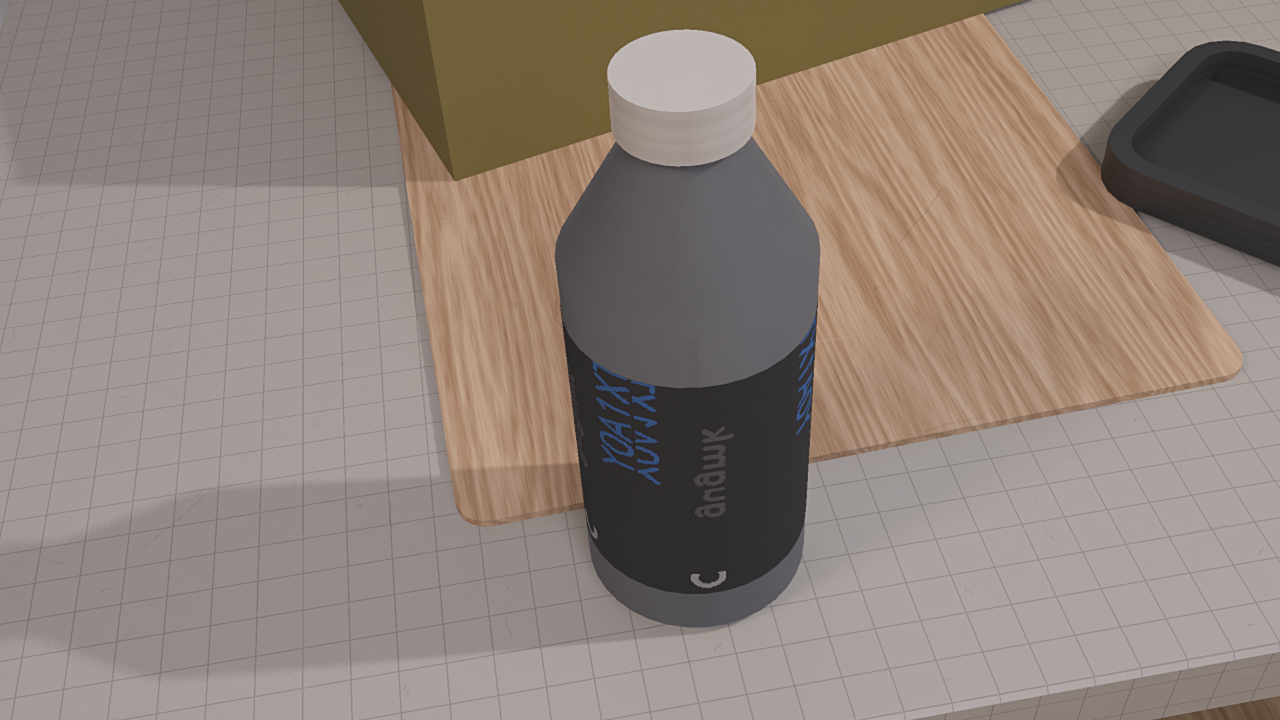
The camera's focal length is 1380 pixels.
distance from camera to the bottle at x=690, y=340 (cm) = 29.0
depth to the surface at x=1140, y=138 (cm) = 49.4
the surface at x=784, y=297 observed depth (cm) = 29.4
